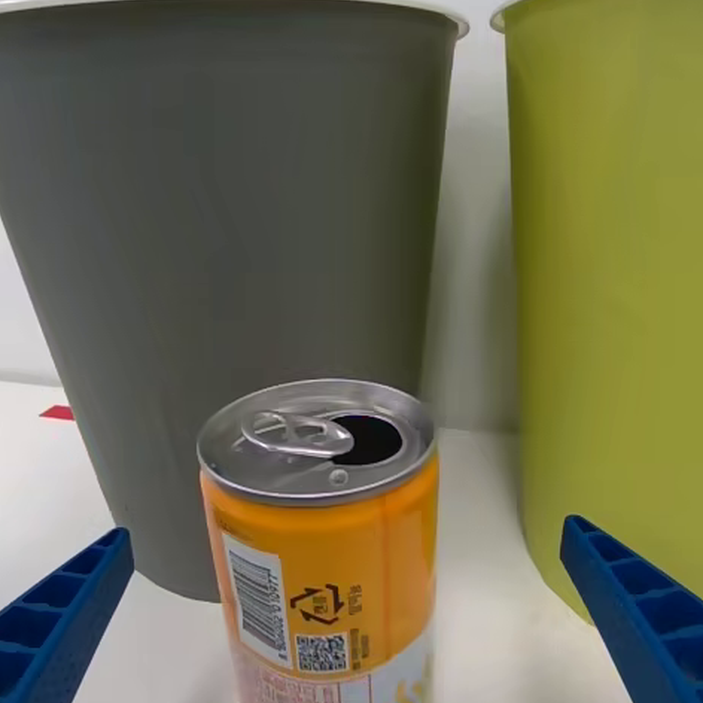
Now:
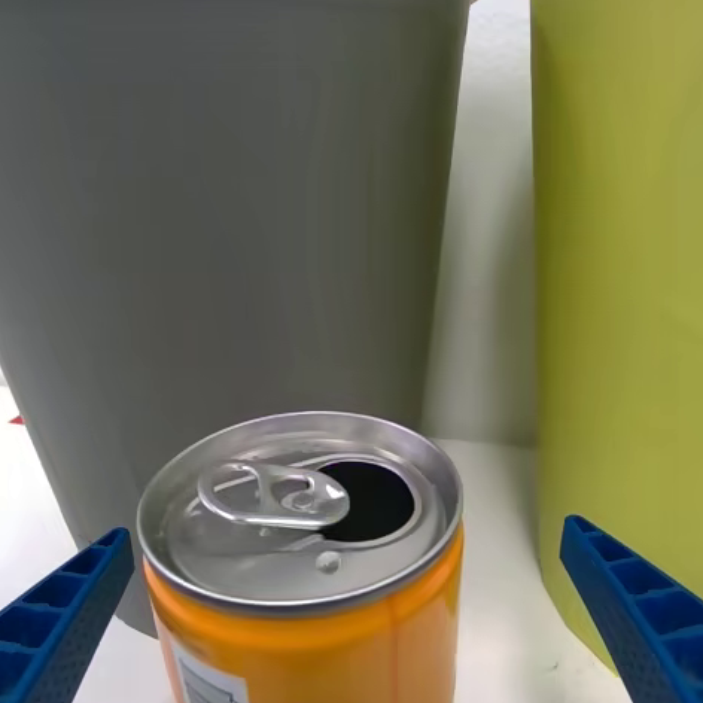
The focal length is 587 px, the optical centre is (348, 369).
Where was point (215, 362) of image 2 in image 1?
[241, 348]
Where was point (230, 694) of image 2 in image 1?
[268, 570]
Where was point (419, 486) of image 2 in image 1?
[405, 430]
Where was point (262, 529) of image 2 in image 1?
[290, 457]
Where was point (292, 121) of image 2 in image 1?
[307, 149]
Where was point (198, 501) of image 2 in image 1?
[242, 438]
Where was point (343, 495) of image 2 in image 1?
[349, 436]
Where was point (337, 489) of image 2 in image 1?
[344, 432]
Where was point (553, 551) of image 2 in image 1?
[535, 523]
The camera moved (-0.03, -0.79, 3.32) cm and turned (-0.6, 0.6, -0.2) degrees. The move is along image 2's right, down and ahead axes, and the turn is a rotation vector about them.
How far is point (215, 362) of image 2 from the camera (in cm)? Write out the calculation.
Match in image 1: (241, 348)
Lens distortion: small
Corrected for the turn = (241, 348) rotated by (0.6, -0.6, 0.2) degrees = (235, 341)
Parallax in y = 341 - 362 = -21 px
Pixels from centre = 341 - 369 = -28 px
Depth = (focal length * move down - pixels from centre * move ahead) / parallax = (587 * (-0.79) - (-28) * 3.32) / (-21) = (-463.73 - (-92.96)) / (-21) = -370.77 / (-21) = 17.7 cm
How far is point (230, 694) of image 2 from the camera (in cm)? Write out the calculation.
Match in image 1: (268, 570)
Lens distortion: small
Corrected for the turn = (268, 570) rotated by (0.6, -0.6, 0.2) degrees = (261, 563)
Parallax in y = 563 - 694 = -131 px
Pixels from centre = 563 - 369 = 194 px
Depth = (focal length * move down - pixels from centre * move ahead) / parallax = (587 * (-0.79) - 194 * 3.32) / (-131) = (-463.73 - 644.08) / (-131) = -1107.81 / (-131) = 8.5 cm
